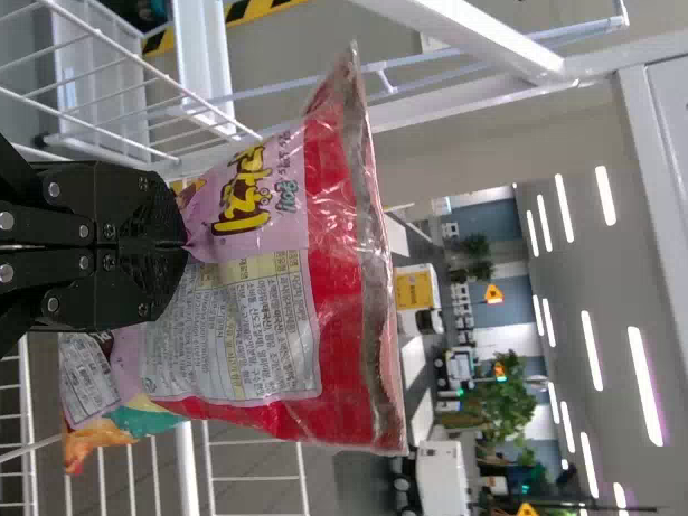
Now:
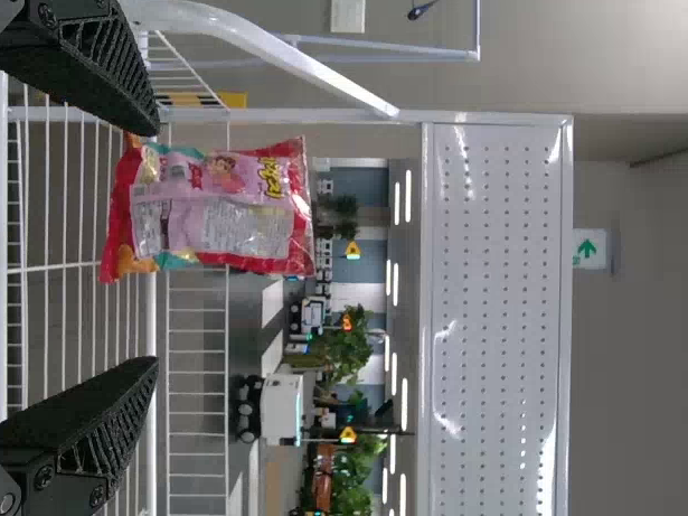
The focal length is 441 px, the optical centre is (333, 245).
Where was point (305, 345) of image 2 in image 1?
[457, 402]
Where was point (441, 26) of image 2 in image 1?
[559, 6]
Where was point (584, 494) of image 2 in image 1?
out of view
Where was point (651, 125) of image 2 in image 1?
out of view
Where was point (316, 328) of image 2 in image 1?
[465, 382]
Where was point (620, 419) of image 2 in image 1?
out of view
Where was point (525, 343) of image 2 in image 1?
out of view
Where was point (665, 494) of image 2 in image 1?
out of view
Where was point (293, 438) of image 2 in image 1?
out of view
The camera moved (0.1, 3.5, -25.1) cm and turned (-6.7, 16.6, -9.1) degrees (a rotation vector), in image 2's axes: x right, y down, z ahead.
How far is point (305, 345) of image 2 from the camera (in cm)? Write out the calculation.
Match in image 1: (457, 402)
Lens distortion: small
Without the rotation = (457, 402) rotated by (6.7, -16.6, 9.1) degrees = (304, 349)
Shift in y = 349 - 345 = 4 px, too small to triangulate
Estimated depth ~ 863.4 cm
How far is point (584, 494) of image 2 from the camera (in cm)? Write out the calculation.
Match in image 1: out of view, so can't triangulate
Estimated depth ~ 271.5 cm
